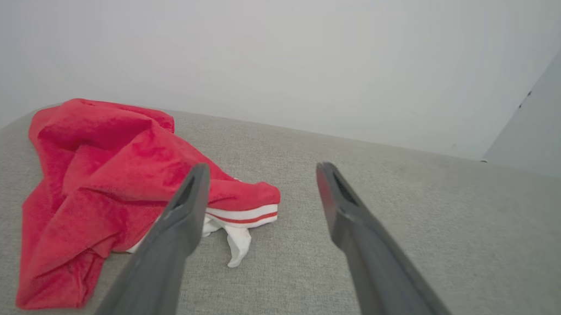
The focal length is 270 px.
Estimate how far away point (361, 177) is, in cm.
37.1
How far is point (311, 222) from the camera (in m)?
0.281
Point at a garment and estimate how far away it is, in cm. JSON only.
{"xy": [118, 161], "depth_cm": 19.5}
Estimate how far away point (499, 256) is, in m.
0.285
